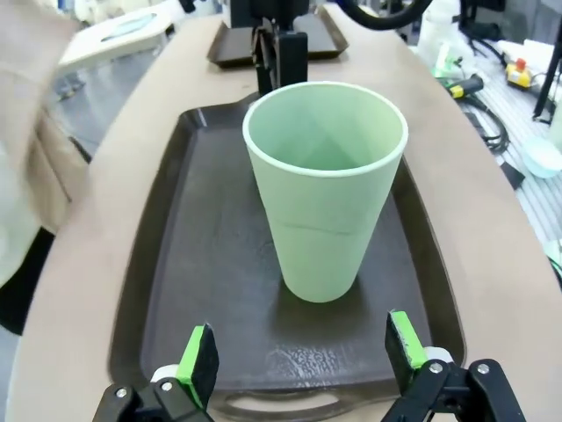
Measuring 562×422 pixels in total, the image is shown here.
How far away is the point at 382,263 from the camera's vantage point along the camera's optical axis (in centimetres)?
28.7

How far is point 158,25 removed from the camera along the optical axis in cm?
98.8

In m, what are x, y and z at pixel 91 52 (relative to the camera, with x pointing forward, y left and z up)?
(0.953, 0.717, 0.622)

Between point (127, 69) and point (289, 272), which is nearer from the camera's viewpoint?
point (289, 272)

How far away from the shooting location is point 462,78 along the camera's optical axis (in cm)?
76.3

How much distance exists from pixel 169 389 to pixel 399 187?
0.30m

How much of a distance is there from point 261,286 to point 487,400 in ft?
0.75

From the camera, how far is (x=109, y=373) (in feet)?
0.69

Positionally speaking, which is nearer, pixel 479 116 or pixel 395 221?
pixel 395 221

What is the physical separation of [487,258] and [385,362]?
0.521 ft

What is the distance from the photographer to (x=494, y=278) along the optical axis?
0.871 ft

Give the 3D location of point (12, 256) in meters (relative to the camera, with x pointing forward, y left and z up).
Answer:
(0.309, 0.349, -0.053)

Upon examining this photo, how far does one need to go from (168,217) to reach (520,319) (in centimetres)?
38.6

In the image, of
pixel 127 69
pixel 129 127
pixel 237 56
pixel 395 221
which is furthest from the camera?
pixel 127 69

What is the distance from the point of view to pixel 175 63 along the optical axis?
64.2cm

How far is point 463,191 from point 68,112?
340.4 cm

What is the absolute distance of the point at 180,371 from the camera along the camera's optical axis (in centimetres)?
10.1

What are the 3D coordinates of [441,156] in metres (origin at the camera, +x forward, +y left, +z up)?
(0.379, -0.213, 0.077)

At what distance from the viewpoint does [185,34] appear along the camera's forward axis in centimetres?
78.1

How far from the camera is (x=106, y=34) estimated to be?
105.0 cm

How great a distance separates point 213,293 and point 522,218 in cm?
35.9

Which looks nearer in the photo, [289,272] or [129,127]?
[289,272]

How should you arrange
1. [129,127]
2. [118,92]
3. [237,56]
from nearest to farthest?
1. [129,127]
2. [237,56]
3. [118,92]
